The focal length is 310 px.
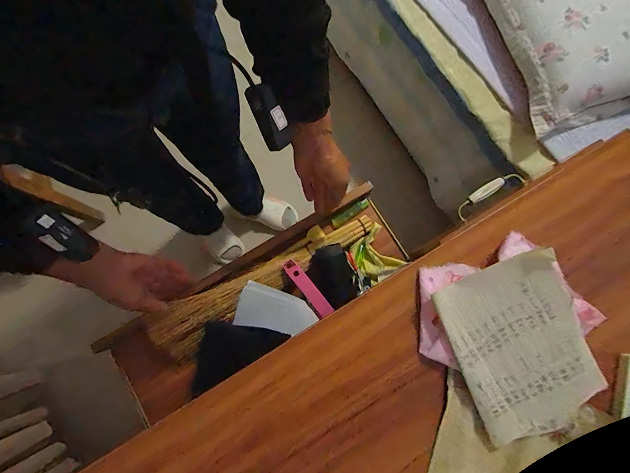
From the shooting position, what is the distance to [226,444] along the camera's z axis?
39.5cm

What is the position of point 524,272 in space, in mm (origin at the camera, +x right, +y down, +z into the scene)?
(243, 41, 357)

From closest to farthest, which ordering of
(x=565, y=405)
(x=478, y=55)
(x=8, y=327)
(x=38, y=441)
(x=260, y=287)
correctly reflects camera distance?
1. (x=565, y=405)
2. (x=260, y=287)
3. (x=478, y=55)
4. (x=38, y=441)
5. (x=8, y=327)

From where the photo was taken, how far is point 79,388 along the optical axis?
1084 mm

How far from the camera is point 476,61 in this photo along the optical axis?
69.6 centimetres

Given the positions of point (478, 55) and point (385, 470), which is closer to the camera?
point (385, 470)

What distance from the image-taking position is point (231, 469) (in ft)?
1.25

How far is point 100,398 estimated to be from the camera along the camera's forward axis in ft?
3.60

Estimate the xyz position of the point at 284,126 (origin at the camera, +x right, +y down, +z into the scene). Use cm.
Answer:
(-3.5, -12.6, 35.3)

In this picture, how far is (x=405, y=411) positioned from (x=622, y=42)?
30.48 inches

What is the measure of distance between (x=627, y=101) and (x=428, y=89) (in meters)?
0.40

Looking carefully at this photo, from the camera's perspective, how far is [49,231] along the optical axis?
1.035ft

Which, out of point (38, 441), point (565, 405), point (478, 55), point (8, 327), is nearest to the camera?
point (565, 405)

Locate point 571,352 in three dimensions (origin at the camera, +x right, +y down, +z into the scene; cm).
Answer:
(29.3, 13.2, 35.1)

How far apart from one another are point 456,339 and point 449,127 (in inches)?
24.02

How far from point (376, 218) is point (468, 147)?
37.5cm

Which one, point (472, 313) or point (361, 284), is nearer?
point (472, 313)

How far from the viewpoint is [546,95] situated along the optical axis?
23.84 inches

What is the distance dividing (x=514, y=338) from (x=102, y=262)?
1.722 ft

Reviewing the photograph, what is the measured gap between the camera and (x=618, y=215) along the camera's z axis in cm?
47.0

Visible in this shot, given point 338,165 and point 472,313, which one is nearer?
point 472,313

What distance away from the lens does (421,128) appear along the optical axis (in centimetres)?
88.7

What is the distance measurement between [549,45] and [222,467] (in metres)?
0.90
